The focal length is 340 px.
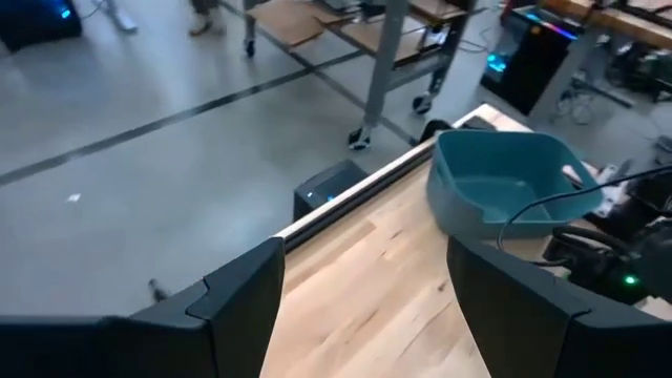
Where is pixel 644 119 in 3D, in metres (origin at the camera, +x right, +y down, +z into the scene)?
(2.425, -0.579, 2.668)

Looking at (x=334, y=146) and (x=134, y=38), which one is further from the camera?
(x=134, y=38)

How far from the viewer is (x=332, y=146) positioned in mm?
2004

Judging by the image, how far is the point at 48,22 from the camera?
2284 mm

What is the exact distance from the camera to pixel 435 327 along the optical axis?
1.706 feet

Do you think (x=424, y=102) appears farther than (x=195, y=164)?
Yes

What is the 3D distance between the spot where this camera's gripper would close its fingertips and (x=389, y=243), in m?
0.514

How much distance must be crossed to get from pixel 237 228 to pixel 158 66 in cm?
151.5

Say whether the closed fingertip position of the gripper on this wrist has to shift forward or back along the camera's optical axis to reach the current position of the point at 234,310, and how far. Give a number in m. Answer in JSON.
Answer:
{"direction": "back", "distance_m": 0.044}

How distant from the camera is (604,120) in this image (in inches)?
101.81

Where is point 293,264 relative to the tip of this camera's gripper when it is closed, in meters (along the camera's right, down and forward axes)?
(-0.084, 0.100, 0.453)

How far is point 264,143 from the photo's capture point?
6.409ft

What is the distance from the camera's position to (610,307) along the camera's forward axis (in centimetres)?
6.1

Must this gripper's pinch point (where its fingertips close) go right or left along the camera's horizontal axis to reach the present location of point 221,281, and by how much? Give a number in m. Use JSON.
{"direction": "left", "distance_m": 0.035}

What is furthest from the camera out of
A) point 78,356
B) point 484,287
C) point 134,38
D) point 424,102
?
point 134,38

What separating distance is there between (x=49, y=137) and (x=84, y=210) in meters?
0.602

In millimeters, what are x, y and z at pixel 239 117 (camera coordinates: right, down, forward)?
(-602, -460, 2079)

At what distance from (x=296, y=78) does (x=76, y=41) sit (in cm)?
159.5

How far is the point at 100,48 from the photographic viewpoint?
2383mm

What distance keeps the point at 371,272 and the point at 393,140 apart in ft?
5.287

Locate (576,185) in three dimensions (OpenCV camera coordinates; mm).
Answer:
(497, -14, 702)

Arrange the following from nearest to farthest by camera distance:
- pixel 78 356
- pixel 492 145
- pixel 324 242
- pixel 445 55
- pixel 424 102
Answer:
pixel 78 356 < pixel 324 242 < pixel 492 145 < pixel 445 55 < pixel 424 102

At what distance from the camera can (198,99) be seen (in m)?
2.148

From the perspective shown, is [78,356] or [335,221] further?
[335,221]

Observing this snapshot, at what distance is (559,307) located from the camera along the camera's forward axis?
61 millimetres

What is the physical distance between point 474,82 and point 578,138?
33.47 inches

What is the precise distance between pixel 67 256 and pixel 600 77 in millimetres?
3775
